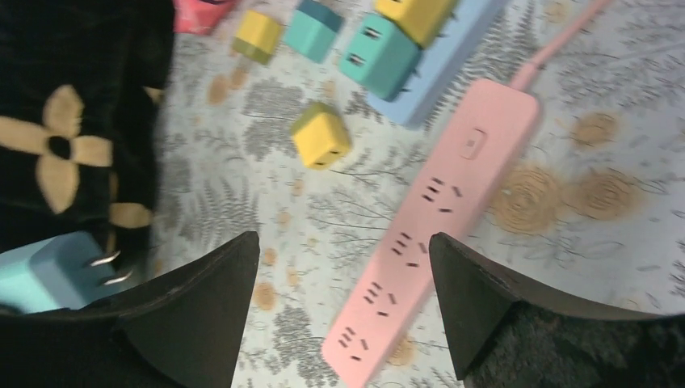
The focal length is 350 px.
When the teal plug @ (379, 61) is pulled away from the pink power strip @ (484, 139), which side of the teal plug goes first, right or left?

left

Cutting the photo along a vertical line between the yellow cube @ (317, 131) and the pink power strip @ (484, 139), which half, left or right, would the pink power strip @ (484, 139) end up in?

right

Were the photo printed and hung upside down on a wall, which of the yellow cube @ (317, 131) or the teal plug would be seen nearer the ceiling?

the yellow cube

